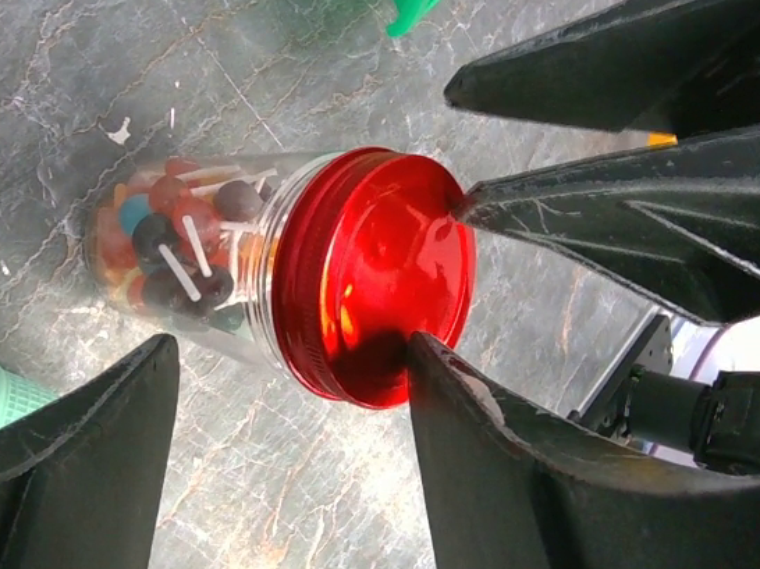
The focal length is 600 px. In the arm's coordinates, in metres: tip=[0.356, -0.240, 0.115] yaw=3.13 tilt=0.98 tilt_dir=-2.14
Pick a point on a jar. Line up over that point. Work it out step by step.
Jar: at (290, 256)
Spot straight below the gripper: (289, 343)
Offset right in the image ≈ -0.010 m
Offset up in the image ≈ 0.023 m
Image right, in the arm's axes = (cos(yaw), sin(yaw)) = (cos(3.13), sin(3.13)) = (-1.000, 0.012)
Image up, in the arm's axes = (-sin(yaw), cos(yaw)) = (-0.012, -1.000)
Move = offset right · image right + offset up · image up = -0.010 · (-1.000, 0.012) + 0.023 · (-0.012, -1.000) = (0.010, -0.023) m
New position = tip + move = (0.356, -0.240) + (0.010, -0.023) = (0.366, -0.263) m
Length of the move = √(0.010² + (-0.023)²) = 0.025 m
Already lined up (within 0.02 m)? 0.025 ≥ 0.02, so no
